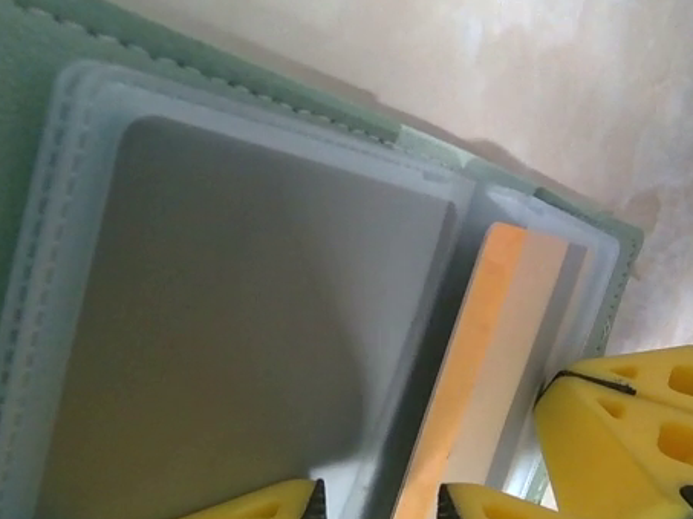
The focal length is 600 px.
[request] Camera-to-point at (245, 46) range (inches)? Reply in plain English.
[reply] Estimated at 2.8 inches.
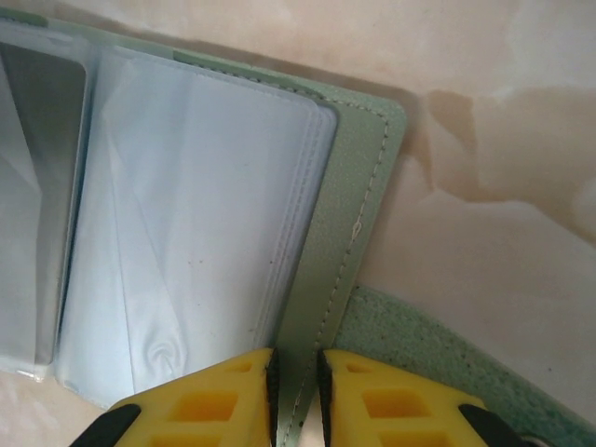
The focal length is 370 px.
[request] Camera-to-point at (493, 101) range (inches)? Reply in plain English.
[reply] Estimated at 2.9 inches.
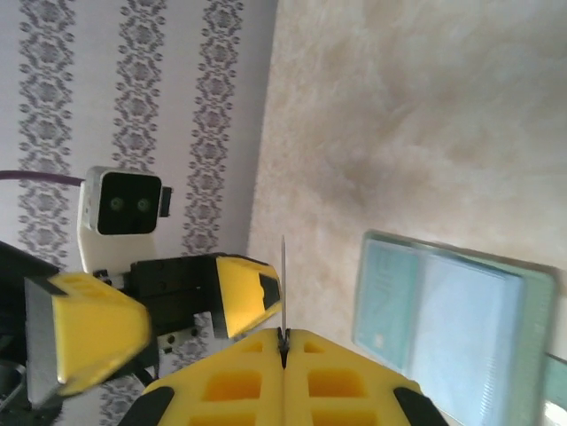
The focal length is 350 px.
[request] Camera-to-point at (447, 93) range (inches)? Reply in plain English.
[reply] Estimated at 9.6 inches.
